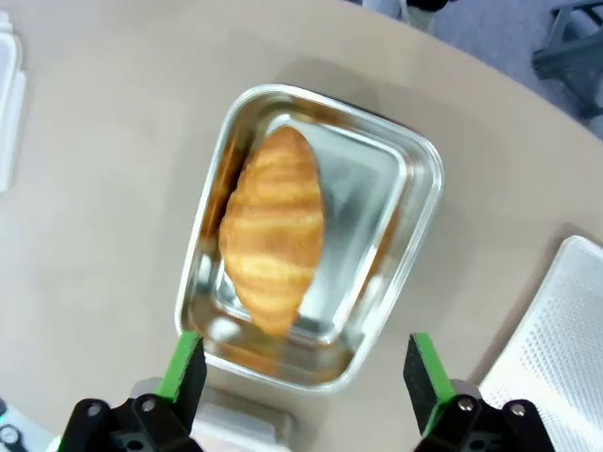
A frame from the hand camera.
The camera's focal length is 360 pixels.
- distance from camera to the spot at (409, 181): 23.1 centimeters
- lens-to-spot at (163, 441) distance: 7.5 centimeters
- the spot at (38, 251) → the spot at (163, 441) length: 31.7 centimeters
- the spot at (561, 26) depth (from camera): 82.0 centimeters
- the spot at (38, 251) depth from viewpoint: 29.2 centimeters
- spatial distance the spot at (507, 322) to the spot at (561, 26): 114.9 centimeters
